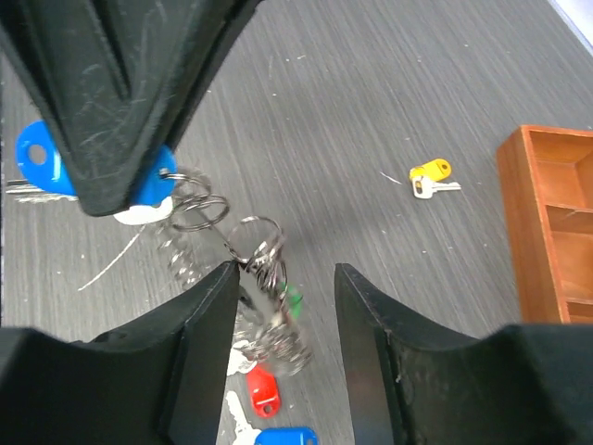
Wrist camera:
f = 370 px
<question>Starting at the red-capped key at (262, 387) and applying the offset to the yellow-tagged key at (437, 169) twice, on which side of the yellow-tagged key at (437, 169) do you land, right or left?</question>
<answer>Right</answer>
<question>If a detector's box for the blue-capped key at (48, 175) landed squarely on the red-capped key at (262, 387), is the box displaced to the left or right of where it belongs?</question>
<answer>Right</answer>
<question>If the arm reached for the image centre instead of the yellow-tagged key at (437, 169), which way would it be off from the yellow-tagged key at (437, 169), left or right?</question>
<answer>Left</answer>
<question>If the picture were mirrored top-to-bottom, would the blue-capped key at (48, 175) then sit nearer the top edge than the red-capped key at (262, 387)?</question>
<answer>No</answer>
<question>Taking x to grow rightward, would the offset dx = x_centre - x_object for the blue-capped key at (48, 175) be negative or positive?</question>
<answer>Positive</answer>
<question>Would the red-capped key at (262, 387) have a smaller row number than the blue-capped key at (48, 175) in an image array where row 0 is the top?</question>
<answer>No</answer>
